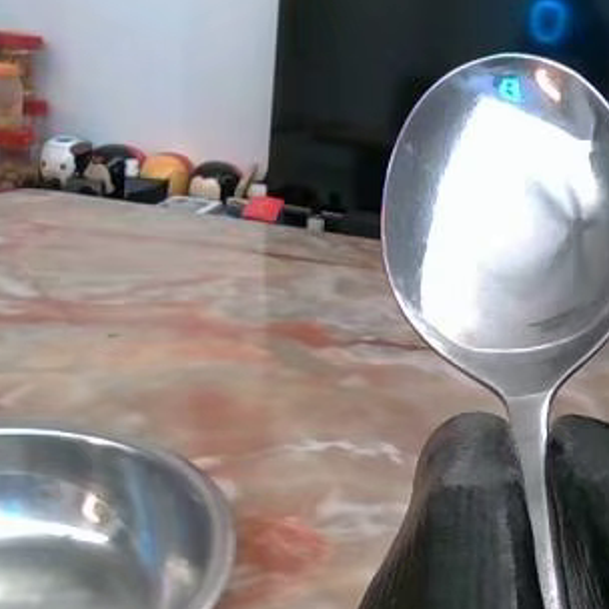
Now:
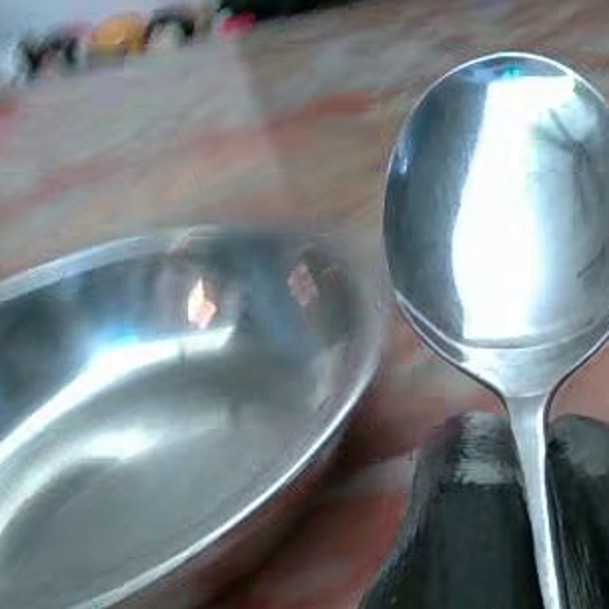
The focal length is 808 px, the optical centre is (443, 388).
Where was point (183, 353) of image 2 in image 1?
[67, 537]
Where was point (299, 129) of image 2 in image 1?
[264, 345]
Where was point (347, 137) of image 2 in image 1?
[299, 369]
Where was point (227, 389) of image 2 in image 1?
[84, 586]
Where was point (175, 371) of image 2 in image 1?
[51, 550]
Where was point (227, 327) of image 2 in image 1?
[106, 534]
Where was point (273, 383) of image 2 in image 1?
[123, 596]
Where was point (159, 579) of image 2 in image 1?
out of view
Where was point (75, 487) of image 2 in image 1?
out of view
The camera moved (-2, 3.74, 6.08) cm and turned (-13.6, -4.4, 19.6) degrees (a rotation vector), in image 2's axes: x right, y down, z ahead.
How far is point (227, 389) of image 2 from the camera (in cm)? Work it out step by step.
In image 1: (84, 586)
Lens distortion: small
Corrected for the turn = (84, 586) rotated by (13.6, 4.4, -19.6) degrees = (218, 482)
Shift in y = 482 − 389 = 93 px
Pixels from centre = 482 − 388 = 94 px
Depth = (focal length × move down − pixels from centre × move ahead) ÷ shift = (808 × 3.74 − 94 × 6.08) ÷ 93 = (3021.92 − 571.52) ÷ 93 = 2450.4 ÷ 93 = 26.3 cm
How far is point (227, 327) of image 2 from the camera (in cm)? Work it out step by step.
In image 1: (106, 534)
Lens distortion: small
Corrected for the turn = (106, 534) rotated by (13.6, 4.4, -19.6) degrees = (217, 431)
Shift in y = 431 − 327 = 104 px
Pixels from centre = 431 − 388 = 43 px
Depth = (focal length × move down − pixels from centre × move ahead) ÷ shift = (808 × 3.74 − 43 × 6.08) ÷ 104 = (3021.92 − 261.44) ÷ 104 = 2760.48 ÷ 104 = 26.5 cm
